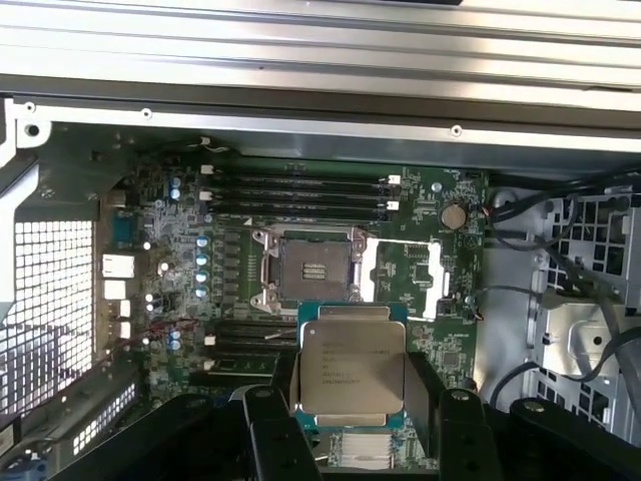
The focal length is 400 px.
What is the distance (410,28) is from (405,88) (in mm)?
53

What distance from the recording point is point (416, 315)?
33.8 centimetres

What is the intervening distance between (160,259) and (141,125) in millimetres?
169

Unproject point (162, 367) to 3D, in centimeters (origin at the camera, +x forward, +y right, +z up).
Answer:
(33.3, -13.4, -10.3)

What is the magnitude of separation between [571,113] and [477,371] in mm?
255

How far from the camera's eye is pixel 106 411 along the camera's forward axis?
0.277m

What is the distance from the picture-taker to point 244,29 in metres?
0.338

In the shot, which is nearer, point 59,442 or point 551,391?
point 59,442

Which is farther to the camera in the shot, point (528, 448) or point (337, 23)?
point (337, 23)

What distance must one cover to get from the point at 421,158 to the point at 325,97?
0.143 metres

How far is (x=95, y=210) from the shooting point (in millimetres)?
288

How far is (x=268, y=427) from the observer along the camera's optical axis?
0.091 meters

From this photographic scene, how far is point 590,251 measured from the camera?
0.298 meters

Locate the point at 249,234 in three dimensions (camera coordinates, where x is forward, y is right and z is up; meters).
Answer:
(0.327, -0.059, 0.008)

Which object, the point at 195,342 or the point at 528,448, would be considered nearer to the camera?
the point at 528,448

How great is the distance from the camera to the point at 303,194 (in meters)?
0.325

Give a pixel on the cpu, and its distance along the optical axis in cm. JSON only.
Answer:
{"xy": [351, 361], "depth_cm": 16.1}

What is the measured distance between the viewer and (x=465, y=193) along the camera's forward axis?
332mm
